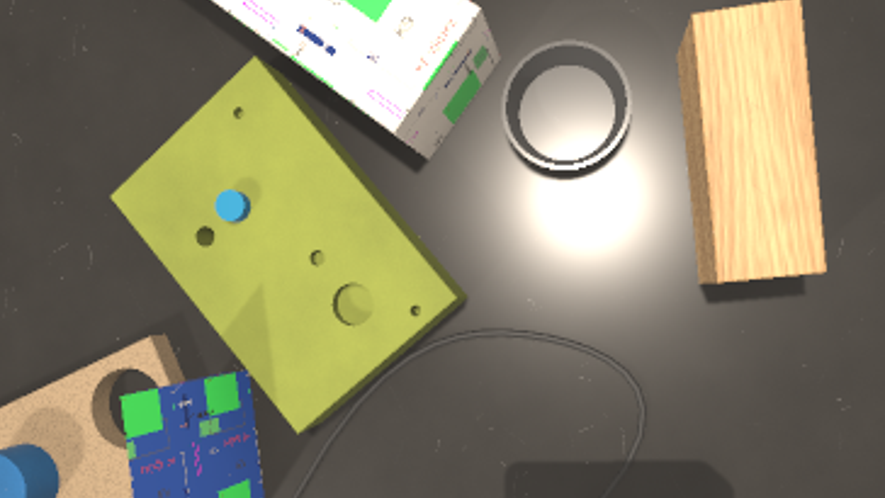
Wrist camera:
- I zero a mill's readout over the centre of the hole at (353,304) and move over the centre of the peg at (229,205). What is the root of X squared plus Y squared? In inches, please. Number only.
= 3
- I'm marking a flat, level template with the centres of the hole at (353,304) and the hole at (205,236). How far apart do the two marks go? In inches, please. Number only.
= 3
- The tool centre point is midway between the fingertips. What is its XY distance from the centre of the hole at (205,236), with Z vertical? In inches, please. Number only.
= 7
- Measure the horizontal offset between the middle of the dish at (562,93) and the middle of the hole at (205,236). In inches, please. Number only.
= 7
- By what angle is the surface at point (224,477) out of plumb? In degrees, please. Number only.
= 10
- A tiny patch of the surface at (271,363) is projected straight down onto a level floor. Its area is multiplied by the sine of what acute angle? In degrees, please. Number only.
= 90
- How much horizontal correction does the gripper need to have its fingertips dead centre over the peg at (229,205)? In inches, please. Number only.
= 6
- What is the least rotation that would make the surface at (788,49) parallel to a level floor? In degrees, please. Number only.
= 0
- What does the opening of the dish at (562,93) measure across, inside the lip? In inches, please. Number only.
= 2
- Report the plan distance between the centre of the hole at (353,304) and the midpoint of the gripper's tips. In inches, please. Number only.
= 4
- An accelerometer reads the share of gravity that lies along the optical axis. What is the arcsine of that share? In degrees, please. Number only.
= 79
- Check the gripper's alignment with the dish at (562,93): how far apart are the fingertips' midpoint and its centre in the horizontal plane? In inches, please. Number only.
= 5
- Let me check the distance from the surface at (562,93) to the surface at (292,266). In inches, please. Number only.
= 6
